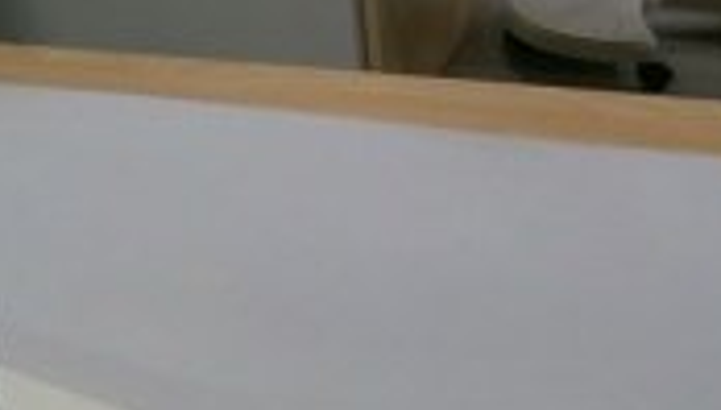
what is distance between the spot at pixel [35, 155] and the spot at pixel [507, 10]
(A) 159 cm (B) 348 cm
(A)
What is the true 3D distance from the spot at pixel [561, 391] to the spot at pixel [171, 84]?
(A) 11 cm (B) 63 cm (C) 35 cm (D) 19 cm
(C)
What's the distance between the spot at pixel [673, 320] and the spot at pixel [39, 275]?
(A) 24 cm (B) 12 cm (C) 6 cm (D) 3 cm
(A)
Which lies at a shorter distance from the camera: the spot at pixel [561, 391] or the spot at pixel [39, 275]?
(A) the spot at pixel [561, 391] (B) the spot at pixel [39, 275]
(A)
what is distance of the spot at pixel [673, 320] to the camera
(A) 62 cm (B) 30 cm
(B)
